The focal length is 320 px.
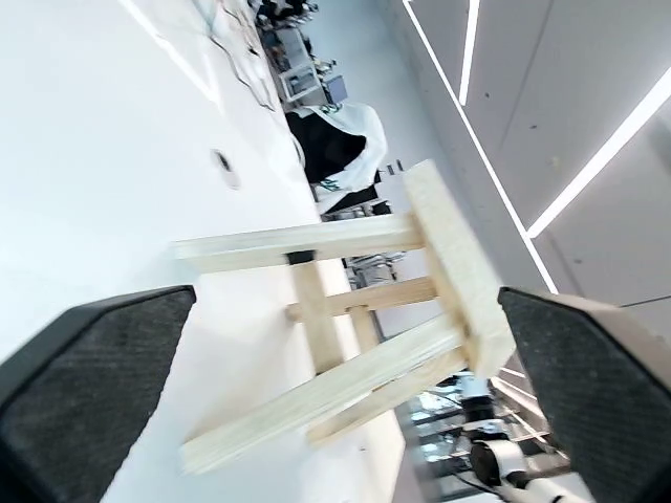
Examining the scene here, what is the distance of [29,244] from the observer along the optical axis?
0.581 feet

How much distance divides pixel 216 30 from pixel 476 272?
753 mm

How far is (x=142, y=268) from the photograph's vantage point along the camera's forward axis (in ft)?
0.811

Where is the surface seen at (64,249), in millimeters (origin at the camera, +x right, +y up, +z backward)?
(-171, 15, -195)

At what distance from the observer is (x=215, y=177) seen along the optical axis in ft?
1.387

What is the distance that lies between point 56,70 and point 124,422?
305mm

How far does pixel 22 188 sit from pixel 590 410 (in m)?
0.275

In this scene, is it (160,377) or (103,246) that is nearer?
(160,377)

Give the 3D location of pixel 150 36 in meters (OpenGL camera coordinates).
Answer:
(-0.241, 0.299, -0.397)

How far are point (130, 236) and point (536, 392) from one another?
0.279m

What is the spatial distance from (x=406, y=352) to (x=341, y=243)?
10.0cm

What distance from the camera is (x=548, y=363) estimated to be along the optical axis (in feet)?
0.238

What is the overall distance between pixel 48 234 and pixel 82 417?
19.6 cm

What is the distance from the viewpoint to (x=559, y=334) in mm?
68

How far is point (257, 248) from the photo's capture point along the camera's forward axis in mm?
268

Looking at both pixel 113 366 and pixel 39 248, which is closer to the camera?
pixel 113 366

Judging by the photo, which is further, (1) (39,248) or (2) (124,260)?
(2) (124,260)

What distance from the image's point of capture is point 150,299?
74 mm

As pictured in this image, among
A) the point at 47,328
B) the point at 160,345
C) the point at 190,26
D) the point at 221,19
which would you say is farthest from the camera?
the point at 221,19

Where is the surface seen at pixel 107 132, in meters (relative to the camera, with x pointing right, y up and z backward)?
(-0.197, 0.119, -0.267)

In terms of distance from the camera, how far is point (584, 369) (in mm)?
60

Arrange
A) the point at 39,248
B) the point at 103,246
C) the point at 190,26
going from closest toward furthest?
1. the point at 39,248
2. the point at 103,246
3. the point at 190,26

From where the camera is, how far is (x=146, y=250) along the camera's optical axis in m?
0.258
